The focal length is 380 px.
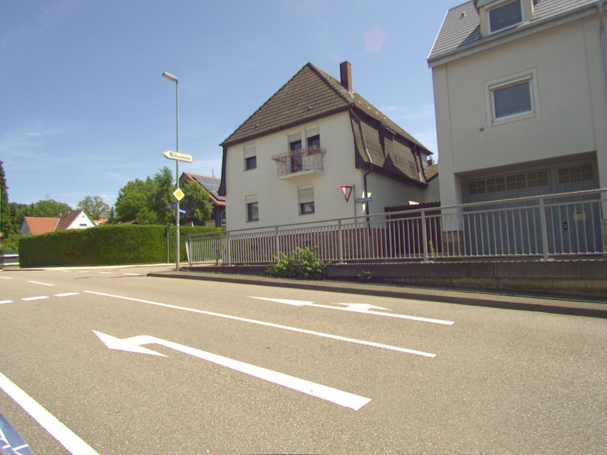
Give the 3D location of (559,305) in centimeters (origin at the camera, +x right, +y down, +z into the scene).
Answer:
(449, 133, 682)

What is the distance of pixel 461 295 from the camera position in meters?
8.14

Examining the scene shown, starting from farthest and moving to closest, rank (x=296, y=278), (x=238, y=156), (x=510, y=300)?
(x=238, y=156) → (x=296, y=278) → (x=510, y=300)

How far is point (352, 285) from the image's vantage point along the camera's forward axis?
10122 millimetres

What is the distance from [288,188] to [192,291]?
9504 millimetres

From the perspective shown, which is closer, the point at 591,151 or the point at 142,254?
the point at 591,151

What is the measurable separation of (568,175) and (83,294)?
653 inches

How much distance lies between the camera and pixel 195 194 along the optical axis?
3389cm

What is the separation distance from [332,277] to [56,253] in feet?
85.8

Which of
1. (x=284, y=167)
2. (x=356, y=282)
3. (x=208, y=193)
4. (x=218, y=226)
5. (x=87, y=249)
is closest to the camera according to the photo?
(x=356, y=282)

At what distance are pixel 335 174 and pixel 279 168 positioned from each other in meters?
3.21

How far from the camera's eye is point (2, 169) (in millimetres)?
50045

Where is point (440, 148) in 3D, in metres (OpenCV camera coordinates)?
(5.31, -2.98, 14.93)

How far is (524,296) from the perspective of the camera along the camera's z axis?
7898 millimetres

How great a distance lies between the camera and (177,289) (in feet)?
37.7

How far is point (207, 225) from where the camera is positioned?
127 ft

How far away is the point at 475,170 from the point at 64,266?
92.3 feet

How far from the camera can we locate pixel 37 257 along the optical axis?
30.1 metres

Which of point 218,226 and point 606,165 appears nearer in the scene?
point 606,165

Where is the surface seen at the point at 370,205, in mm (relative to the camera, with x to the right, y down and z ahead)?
(3043, -984, 17428)

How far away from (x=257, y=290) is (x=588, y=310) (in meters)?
7.31

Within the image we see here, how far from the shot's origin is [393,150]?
2077cm
